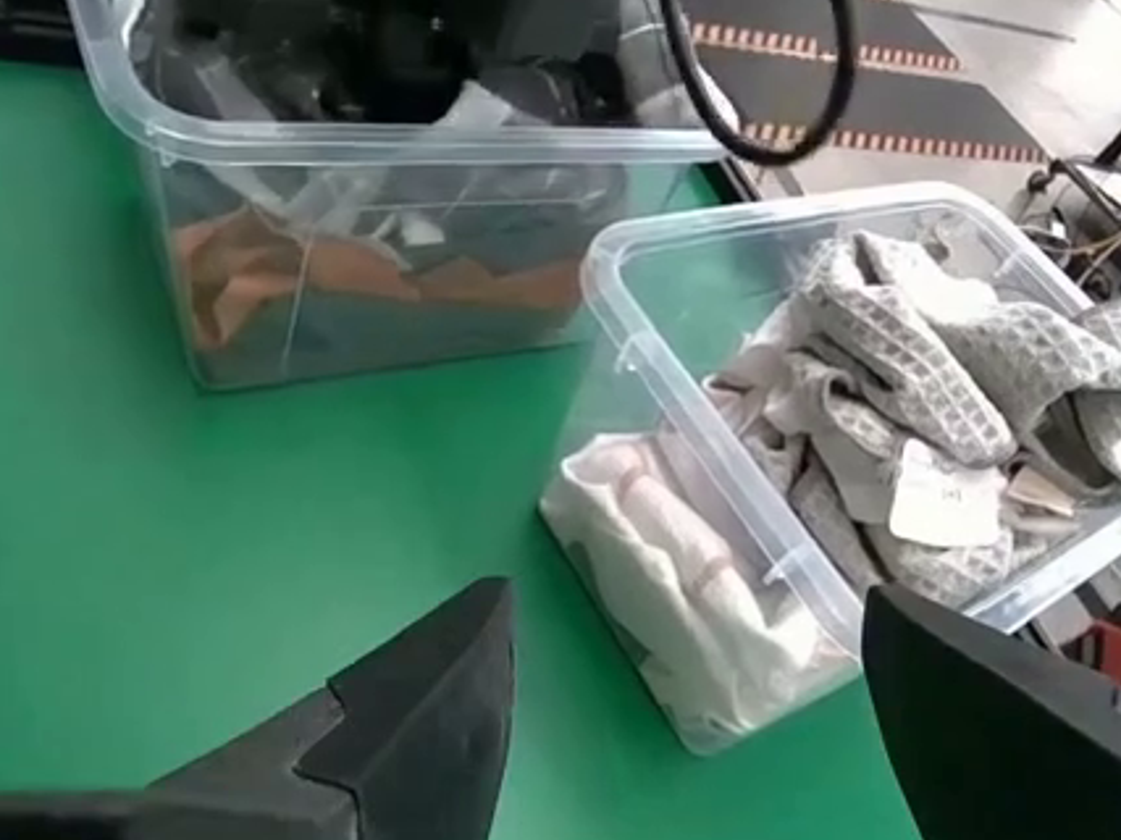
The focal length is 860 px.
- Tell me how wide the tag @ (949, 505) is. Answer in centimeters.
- 2.4 cm
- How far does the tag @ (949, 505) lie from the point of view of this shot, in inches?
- 9.2 in
